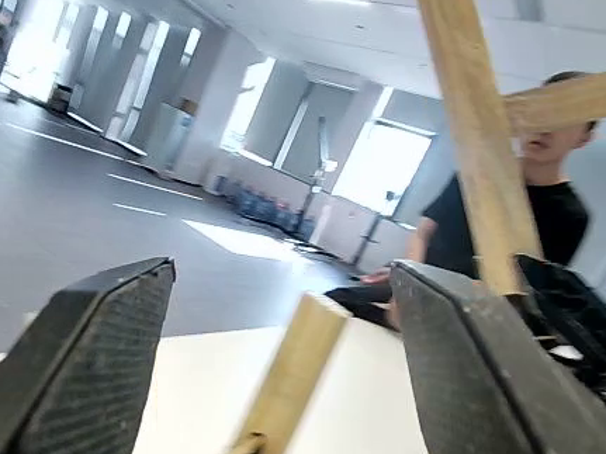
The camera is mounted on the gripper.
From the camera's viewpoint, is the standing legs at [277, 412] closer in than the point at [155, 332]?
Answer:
No
